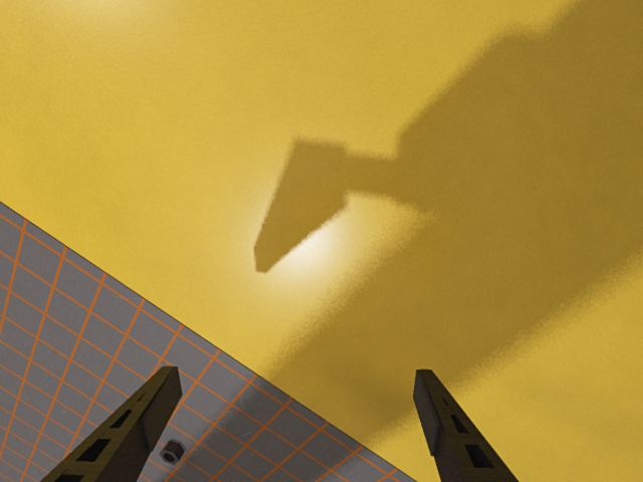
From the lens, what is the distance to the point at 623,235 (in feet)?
0.41

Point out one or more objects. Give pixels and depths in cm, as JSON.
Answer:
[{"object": "nut", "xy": [172, 452], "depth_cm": 22.3}]

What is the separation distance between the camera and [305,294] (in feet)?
0.53

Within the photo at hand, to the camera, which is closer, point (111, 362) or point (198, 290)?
point (198, 290)

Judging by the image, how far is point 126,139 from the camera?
0.15 meters

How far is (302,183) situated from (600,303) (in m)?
0.13

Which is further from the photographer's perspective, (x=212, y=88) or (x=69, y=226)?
(x=69, y=226)

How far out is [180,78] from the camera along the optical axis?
13.5 cm

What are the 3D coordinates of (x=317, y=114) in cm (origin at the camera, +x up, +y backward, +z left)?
(4.9, -13.0, 0.1)

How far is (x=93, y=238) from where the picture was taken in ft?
0.58

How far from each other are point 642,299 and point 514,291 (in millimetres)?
46

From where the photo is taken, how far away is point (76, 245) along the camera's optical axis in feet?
0.59

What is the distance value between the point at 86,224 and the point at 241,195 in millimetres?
90

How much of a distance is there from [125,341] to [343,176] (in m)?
0.17

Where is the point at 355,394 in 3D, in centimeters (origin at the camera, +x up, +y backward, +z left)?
(-8.2, -18.1, -1.8)

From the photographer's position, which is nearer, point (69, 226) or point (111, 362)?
point (69, 226)

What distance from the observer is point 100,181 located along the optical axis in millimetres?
162

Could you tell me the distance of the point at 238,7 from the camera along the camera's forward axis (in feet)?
0.40
